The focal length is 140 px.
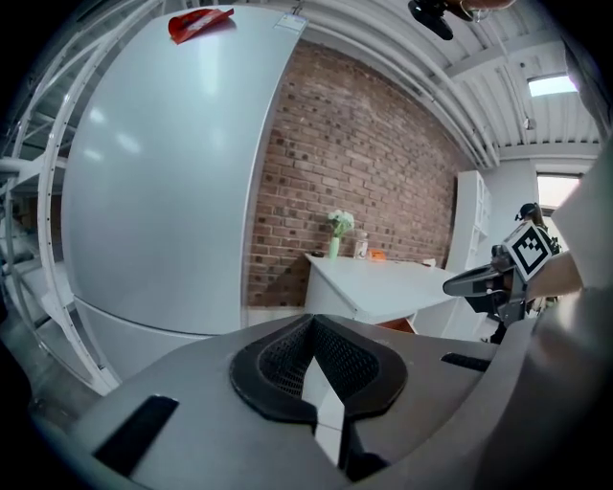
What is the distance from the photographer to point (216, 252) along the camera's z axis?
0.673ft

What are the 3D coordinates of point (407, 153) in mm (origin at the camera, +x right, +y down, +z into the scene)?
(848, -784, 1000)

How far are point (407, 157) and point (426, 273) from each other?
967 mm

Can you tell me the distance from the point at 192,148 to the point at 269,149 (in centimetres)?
68.8

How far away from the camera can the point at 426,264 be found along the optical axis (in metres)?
1.068

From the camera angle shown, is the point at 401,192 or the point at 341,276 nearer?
the point at 341,276

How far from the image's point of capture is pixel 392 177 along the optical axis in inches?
39.05

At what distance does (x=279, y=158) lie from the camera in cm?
75.2

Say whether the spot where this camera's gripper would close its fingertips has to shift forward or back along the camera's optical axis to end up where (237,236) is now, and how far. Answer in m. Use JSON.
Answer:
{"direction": "forward", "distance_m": 0.103}

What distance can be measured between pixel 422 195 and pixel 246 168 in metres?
1.520

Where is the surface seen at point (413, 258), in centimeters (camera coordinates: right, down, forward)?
(99.0, 14.5, 121.6)

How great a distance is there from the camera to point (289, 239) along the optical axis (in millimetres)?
855

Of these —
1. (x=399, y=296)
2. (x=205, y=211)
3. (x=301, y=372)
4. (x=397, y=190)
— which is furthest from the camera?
(x=397, y=190)

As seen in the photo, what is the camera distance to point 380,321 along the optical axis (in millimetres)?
402

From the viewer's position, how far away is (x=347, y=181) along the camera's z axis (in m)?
0.895

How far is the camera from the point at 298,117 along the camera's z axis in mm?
729

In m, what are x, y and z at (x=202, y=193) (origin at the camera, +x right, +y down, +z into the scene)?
(-0.161, -0.075, 0.183)

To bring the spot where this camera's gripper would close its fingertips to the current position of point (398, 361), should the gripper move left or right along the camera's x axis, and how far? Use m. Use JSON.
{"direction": "right", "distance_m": 0.029}

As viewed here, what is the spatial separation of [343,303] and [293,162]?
77.7 centimetres

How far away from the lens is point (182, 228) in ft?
0.593

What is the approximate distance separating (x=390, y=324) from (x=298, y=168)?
903 mm

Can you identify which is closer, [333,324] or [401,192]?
[333,324]

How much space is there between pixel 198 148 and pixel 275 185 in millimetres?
637

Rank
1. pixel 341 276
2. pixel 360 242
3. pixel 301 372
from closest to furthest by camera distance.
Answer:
pixel 301 372, pixel 341 276, pixel 360 242

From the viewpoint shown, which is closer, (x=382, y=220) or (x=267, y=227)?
(x=267, y=227)

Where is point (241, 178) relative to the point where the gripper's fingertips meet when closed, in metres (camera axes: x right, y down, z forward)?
(-0.111, -0.153, 0.089)

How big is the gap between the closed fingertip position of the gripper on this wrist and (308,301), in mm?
723
